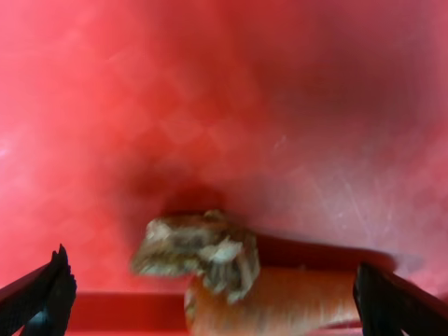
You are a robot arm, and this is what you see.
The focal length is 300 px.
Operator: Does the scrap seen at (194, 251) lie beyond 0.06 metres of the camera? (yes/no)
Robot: yes
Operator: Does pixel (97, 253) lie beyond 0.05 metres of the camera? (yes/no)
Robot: yes
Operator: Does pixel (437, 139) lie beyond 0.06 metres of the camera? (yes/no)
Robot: yes
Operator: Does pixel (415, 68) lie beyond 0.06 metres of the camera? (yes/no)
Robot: yes
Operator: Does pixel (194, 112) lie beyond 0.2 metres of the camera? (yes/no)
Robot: no
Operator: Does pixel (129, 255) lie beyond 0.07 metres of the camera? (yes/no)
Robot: yes
